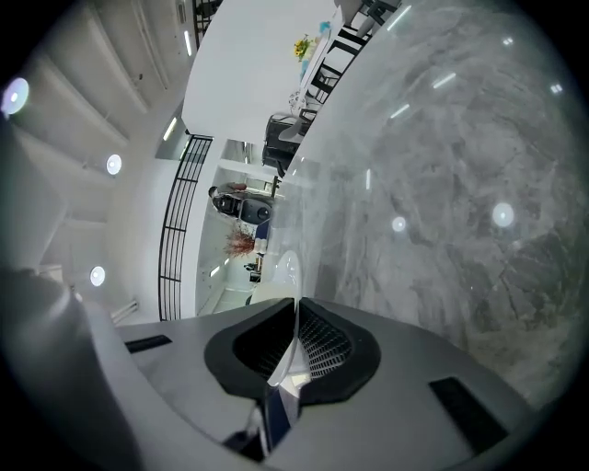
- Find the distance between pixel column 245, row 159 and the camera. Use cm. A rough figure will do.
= 528
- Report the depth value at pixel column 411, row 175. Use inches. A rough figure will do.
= 3
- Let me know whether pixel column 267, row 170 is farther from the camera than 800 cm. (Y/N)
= N
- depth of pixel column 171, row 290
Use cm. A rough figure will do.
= 309
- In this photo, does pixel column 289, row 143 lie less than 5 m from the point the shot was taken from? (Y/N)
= Y
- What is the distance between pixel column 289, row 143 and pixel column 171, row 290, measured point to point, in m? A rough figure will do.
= 5.07
